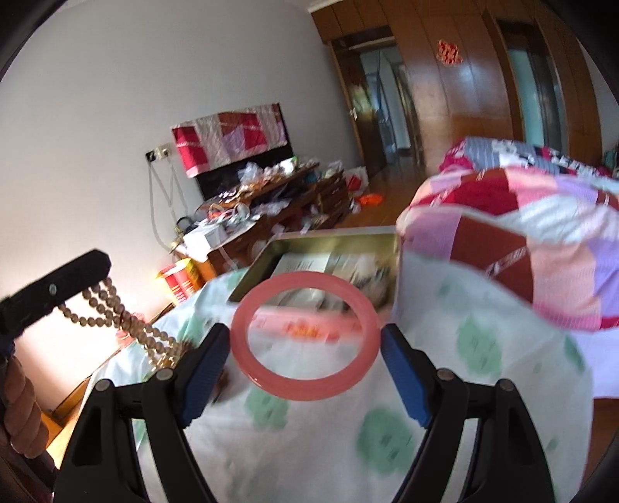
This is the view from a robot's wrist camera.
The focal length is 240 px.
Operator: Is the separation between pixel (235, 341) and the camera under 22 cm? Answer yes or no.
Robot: Yes
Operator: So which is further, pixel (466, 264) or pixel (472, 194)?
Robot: Pixel (472, 194), it's more distant.
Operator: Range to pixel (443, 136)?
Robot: I'd estimate 209 cm.
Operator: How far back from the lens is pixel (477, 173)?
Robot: That's 57 cm.
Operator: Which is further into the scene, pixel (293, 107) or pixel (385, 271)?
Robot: I'd go with pixel (293, 107).
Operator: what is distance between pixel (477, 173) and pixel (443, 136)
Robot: Roughly 221 cm in a straight line.
